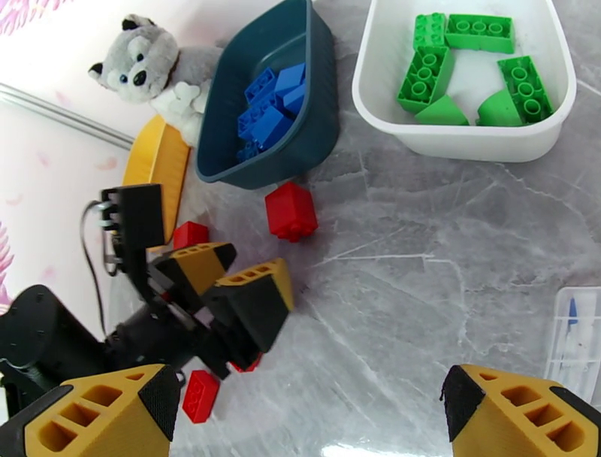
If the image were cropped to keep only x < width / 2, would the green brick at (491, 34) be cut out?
yes
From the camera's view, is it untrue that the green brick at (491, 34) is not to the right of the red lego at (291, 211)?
yes
